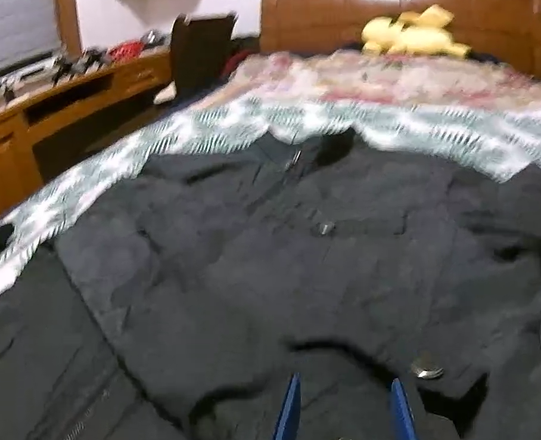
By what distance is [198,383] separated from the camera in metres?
0.173

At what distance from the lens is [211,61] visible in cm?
167.8

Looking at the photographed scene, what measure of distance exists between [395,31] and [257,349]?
1.681 metres

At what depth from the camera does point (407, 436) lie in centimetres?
7.6

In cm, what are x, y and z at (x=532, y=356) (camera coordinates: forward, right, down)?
(14.6, 13.1, 6.5)

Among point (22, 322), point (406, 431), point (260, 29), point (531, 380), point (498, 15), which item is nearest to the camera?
point (406, 431)

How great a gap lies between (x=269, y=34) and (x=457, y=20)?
3.226ft

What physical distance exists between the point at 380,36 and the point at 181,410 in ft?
5.627

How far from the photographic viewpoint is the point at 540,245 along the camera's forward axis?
0.712ft

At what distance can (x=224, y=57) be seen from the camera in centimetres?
175.0

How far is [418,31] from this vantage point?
144.0 centimetres

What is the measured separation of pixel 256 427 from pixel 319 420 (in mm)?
66

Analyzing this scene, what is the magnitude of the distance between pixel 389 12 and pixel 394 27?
198 millimetres

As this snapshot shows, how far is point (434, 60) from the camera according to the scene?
1291mm

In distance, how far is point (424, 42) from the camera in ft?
4.640

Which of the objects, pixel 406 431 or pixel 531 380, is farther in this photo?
pixel 531 380

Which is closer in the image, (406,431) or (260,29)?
(406,431)

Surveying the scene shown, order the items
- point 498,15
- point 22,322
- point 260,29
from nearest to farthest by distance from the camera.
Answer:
point 22,322 → point 498,15 → point 260,29

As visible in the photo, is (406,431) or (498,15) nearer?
(406,431)

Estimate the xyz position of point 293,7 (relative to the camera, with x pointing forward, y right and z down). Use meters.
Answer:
(1.827, 0.066, -1.173)

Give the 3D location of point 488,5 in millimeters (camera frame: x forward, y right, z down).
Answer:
(1364, 944, -1091)

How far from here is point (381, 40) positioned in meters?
1.507

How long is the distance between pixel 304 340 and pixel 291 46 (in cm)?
197.8
